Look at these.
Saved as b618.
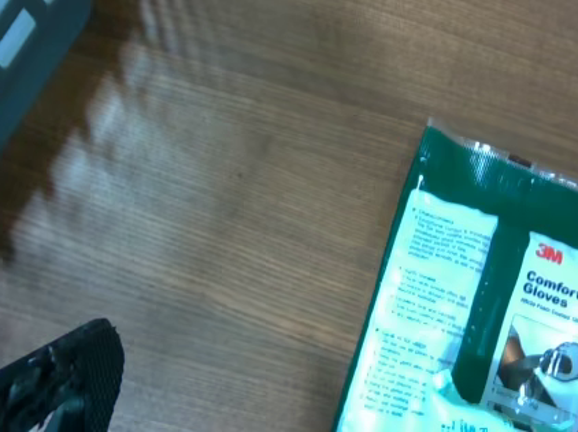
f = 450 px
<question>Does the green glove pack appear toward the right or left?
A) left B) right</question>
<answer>B) right</answer>
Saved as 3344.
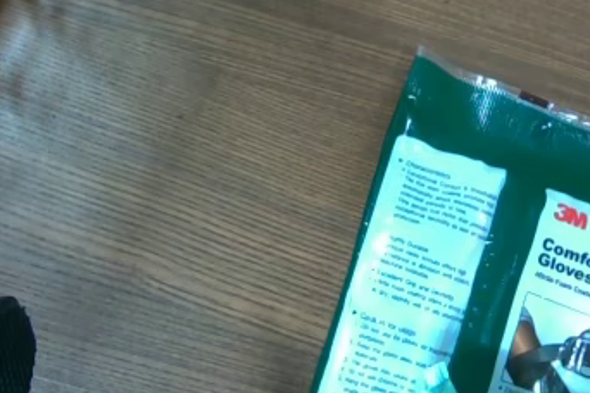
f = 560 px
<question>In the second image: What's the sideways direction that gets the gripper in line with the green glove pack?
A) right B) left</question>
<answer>A) right</answer>
